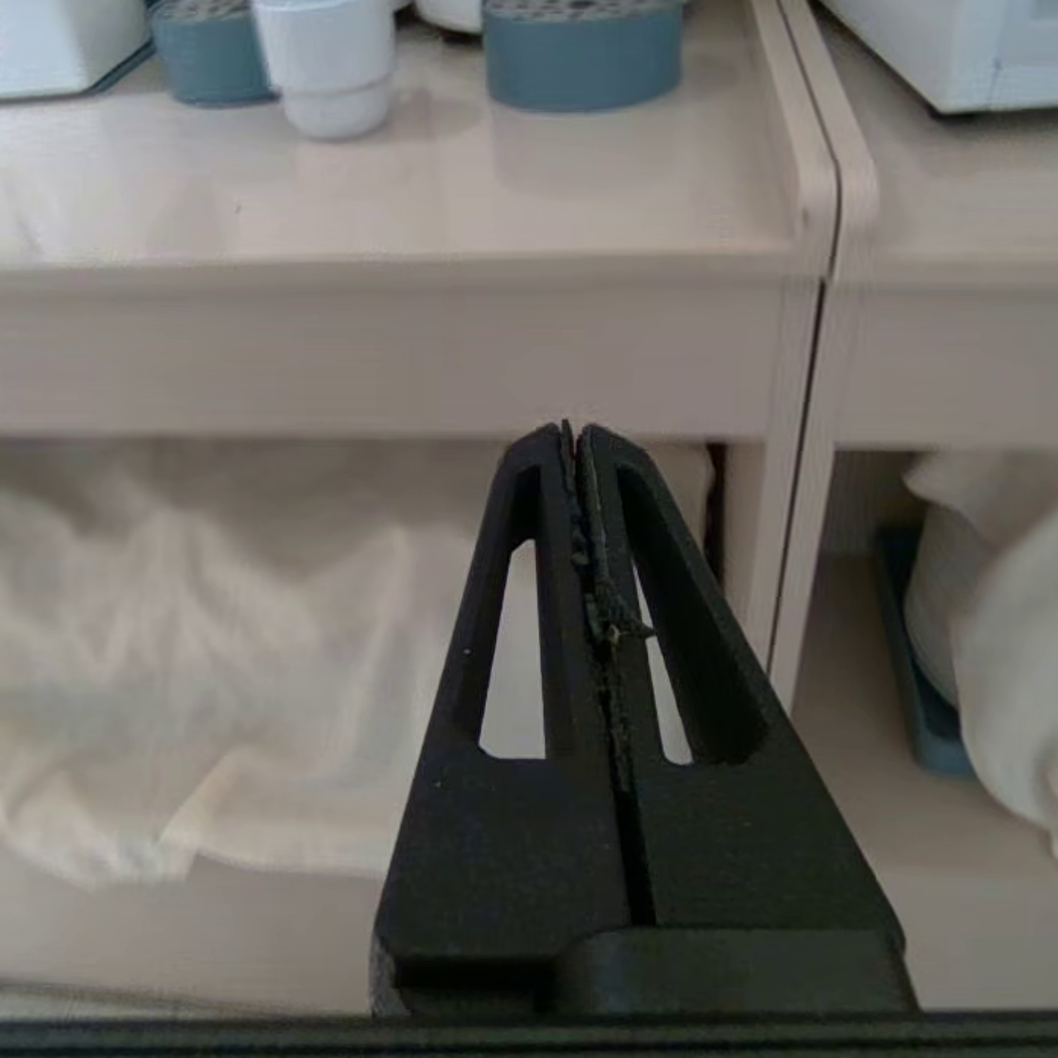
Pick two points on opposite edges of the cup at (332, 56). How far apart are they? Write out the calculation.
True size ~ 7.2 cm
Opposite edges: (264, 62), (395, 52)
Size in pixels = sqrt((395 - 264)**2 + (62 - 52)**2) = 131 px
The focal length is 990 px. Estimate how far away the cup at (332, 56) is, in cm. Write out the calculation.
Distance from the camera = focal length * true size / size in pixels = 990 * 7.2 / 131 = 54.4 cm
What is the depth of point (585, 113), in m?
0.554
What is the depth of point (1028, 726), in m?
0.690
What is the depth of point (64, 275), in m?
0.460
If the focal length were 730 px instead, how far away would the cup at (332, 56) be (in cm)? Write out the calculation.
Distance from the camera = focal length * true size / size in pixels = 730 * 7.2 / 131 = 40.1 cm
